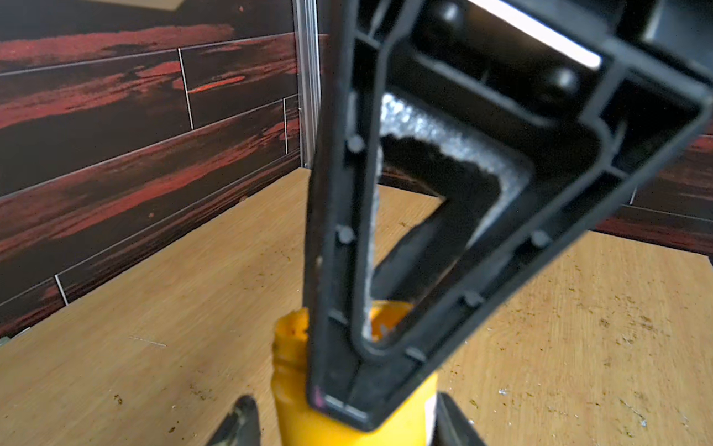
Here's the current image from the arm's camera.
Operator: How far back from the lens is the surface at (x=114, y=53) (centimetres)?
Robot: 41.7
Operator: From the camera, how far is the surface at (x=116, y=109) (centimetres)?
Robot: 43.8
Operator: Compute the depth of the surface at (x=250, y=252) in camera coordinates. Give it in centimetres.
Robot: 53.7
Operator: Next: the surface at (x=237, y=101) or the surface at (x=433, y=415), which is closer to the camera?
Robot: surface at (x=433, y=415)
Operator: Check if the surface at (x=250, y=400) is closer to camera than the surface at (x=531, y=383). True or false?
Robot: True.
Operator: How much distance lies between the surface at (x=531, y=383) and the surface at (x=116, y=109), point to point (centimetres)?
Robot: 54.1
